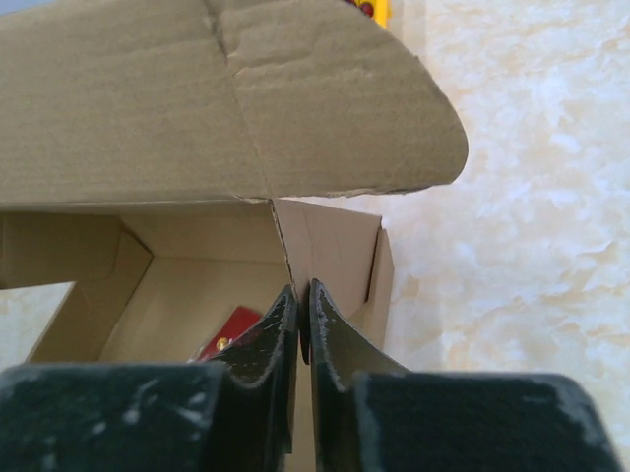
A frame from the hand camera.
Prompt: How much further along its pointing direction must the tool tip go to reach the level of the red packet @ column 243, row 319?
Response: 8.1 centimeters

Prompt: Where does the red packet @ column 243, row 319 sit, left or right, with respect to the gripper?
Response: left

